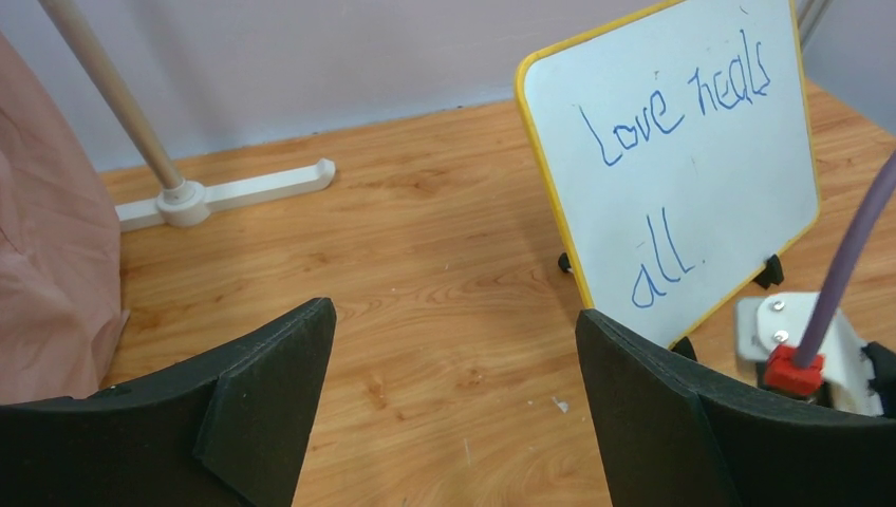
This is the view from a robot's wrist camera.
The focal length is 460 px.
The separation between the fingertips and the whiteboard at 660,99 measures 32 cm.
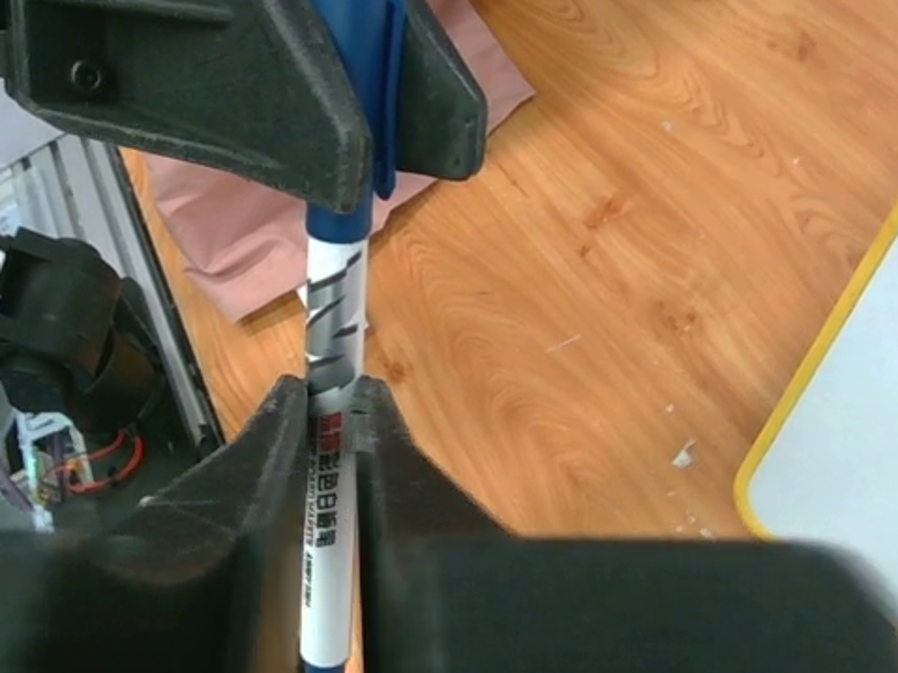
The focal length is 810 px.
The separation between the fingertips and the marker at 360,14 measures 7 cm.
